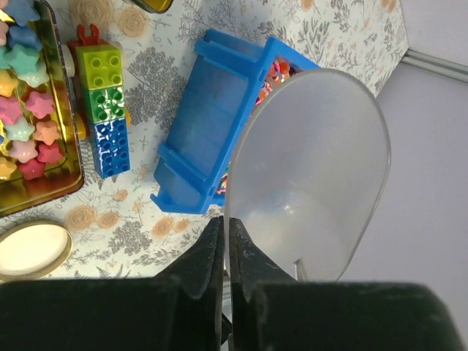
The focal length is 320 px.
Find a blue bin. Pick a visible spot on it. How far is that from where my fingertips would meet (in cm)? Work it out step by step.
Where the fingertips would meet: at (226, 218), depth ≈ 14.9 cm
Blue bin: at (232, 61), depth ≈ 32.9 cm
Ahead = object depth − fingertip depth = 32.9 − 14.9 = 18.0 cm
Right of the fingertips ≈ 0.4 cm
Down from the fingertips ≈ -14.2 cm
Distance = √(ahead² + right² + down²) = √(18.0² + 0.4² + (-14.2)²) = 22.9 cm
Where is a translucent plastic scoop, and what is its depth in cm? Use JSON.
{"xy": [310, 164], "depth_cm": 17.9}
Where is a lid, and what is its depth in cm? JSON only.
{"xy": [32, 248], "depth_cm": 36.5}
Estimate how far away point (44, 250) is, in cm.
37.8
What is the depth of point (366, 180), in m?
0.186
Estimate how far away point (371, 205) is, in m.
0.188
